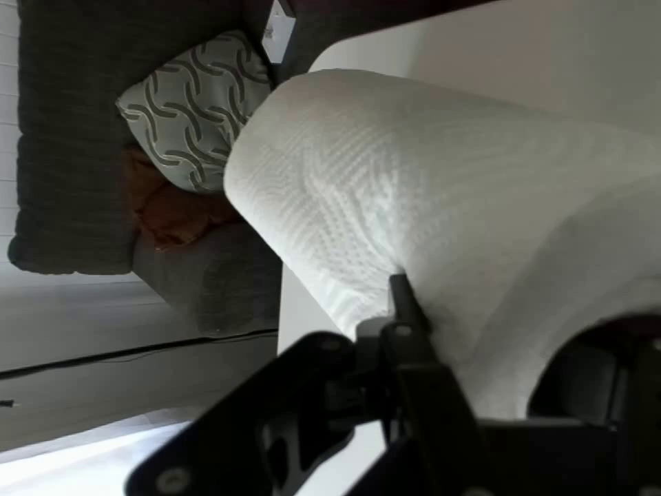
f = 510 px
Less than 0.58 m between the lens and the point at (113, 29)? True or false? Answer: False.
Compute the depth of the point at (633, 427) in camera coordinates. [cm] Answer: Roughly 8.2 cm from the viewpoint.
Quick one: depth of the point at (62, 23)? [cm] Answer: Depth: 139.9 cm.
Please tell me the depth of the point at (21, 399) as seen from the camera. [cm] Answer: Estimated at 151.9 cm.
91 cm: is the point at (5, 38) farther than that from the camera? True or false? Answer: True.
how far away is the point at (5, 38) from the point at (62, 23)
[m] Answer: 0.232 m
